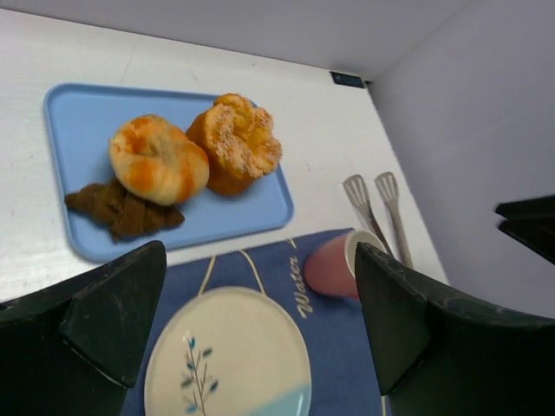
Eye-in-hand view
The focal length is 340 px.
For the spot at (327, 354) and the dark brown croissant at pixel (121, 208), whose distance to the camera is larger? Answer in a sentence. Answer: Checking the spot at (327, 354) against the dark brown croissant at pixel (121, 208), the farther from the camera turns out to be the spot at (327, 354).
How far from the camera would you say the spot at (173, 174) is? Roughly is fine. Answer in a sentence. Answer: In camera coordinates, the spot at (173, 174) has a depth of 36 centimeters.
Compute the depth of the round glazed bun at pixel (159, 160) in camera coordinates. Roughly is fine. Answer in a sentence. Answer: From the lens, the round glazed bun at pixel (159, 160) is about 36 centimeters away.
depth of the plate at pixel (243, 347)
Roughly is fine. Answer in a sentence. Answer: From the viewpoint of this photo, the plate at pixel (243, 347) is 41 centimeters away.
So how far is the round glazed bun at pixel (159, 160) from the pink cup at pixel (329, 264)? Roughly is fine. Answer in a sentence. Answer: The vector from the round glazed bun at pixel (159, 160) to the pink cup at pixel (329, 264) has a length of 25 centimeters.
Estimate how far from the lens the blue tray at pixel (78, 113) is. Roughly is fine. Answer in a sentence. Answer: Relative to the camera, the blue tray at pixel (78, 113) sits at a depth of 41 centimeters.
